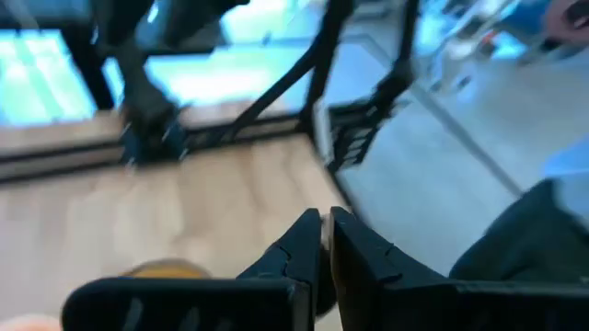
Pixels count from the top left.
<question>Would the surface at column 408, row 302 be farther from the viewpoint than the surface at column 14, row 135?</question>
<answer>No.</answer>
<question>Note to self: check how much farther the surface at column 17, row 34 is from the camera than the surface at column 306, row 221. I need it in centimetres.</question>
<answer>Roughly 64.8 cm.</answer>
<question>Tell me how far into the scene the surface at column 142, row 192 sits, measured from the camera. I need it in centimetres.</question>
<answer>Roughly 59.2 cm.</answer>
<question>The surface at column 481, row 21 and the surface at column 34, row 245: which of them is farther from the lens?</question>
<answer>The surface at column 481, row 21.</answer>
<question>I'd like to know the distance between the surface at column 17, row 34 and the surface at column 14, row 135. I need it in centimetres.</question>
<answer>Roughly 31.2 cm.</answer>
